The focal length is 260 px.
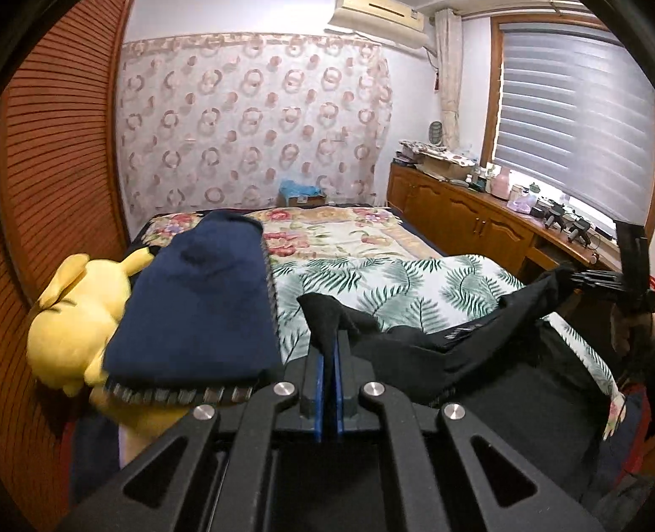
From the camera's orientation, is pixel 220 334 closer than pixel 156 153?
Yes

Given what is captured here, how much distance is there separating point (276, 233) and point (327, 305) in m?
1.14

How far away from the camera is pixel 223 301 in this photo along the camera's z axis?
0.824ft

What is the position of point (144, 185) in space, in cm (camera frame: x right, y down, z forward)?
(-144.7, -64.4, 160.5)

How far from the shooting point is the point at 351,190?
2.23 meters

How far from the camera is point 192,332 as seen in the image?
209 millimetres

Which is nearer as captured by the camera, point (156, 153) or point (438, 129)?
point (156, 153)

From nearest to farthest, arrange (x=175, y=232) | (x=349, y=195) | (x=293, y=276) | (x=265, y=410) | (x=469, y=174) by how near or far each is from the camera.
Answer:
(x=265, y=410) < (x=293, y=276) < (x=175, y=232) < (x=469, y=174) < (x=349, y=195)

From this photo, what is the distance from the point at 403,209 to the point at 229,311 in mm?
2216

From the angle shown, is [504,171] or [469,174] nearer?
[504,171]

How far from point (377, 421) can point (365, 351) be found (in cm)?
6.2

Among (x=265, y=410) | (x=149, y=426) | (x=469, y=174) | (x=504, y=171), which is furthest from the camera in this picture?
(x=469, y=174)

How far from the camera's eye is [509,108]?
1368mm

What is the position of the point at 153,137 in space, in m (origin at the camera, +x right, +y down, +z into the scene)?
(-1.322, -0.981, 1.455)

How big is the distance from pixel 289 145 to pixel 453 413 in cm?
213.0

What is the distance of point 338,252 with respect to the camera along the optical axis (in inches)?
44.31

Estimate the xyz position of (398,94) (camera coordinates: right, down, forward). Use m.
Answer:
(0.644, -1.572, 1.921)

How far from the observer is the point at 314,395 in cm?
7.4

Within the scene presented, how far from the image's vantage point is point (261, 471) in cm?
4.4

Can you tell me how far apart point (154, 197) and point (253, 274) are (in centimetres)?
199.0

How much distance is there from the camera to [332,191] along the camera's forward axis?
85.92 inches

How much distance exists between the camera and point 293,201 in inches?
76.26

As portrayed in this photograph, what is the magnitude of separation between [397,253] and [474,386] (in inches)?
39.57
